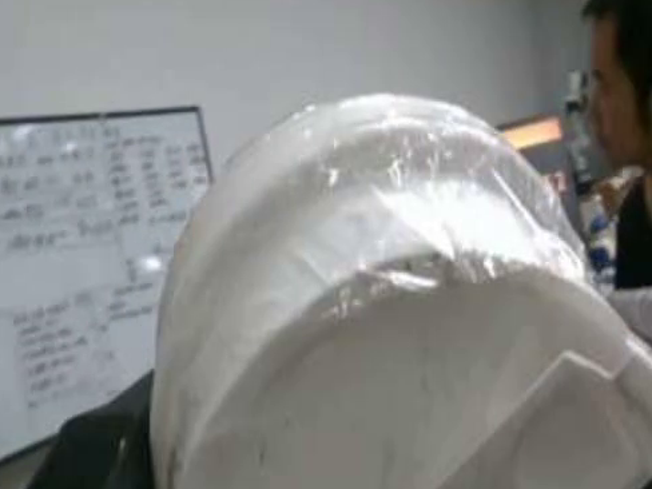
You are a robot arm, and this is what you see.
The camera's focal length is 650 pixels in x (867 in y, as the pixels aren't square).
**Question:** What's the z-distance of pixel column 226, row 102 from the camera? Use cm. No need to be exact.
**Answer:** 326 centimetres

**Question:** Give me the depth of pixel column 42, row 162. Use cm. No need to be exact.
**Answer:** 241 centimetres

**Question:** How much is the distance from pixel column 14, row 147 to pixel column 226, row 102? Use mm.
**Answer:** 1138 millimetres

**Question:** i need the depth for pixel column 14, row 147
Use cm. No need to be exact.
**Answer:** 234 centimetres

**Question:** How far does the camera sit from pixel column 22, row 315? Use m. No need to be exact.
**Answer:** 2.27 metres

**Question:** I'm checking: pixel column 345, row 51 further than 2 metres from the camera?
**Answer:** yes

